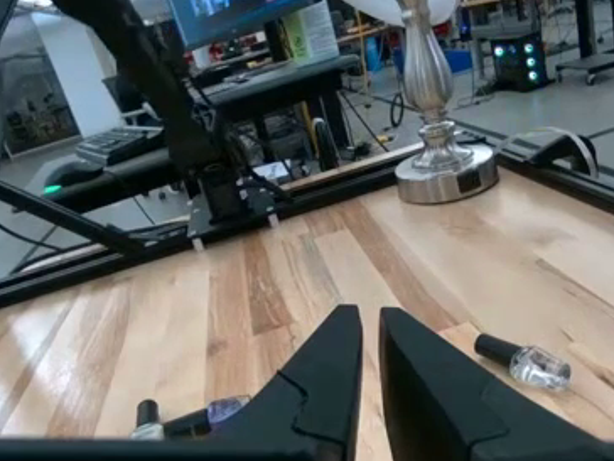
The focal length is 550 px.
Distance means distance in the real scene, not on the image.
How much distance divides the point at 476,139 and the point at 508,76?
4649 mm

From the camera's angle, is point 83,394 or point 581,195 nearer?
point 83,394

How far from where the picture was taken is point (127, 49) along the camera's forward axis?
1.932 feet

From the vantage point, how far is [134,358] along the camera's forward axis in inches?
20.12

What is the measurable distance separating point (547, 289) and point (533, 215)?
0.153 meters

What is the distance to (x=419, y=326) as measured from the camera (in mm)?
93

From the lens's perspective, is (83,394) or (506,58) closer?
(83,394)

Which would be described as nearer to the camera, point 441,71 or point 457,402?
point 457,402

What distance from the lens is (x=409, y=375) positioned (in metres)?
0.080

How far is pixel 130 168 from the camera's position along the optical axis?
113.1cm

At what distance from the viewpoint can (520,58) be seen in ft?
15.683

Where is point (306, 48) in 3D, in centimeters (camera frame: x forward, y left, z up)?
(125.2, 0.1, 41.8)

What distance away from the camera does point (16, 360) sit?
576mm

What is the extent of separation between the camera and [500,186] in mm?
656

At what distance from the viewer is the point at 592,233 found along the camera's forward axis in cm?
49.4

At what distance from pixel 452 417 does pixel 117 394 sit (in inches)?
17.84

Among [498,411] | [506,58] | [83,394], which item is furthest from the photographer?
[506,58]

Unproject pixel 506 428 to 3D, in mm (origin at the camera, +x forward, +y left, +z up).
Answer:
(60, -22, -22)

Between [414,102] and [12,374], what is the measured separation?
21.33 inches

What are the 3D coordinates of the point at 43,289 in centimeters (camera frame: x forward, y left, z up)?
(74.7, 36.1, -8.1)

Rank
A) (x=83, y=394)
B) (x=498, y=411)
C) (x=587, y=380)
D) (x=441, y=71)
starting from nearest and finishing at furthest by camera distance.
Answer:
(x=498, y=411) → (x=587, y=380) → (x=83, y=394) → (x=441, y=71)

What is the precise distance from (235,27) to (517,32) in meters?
4.166

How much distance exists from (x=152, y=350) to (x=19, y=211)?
0.391 metres
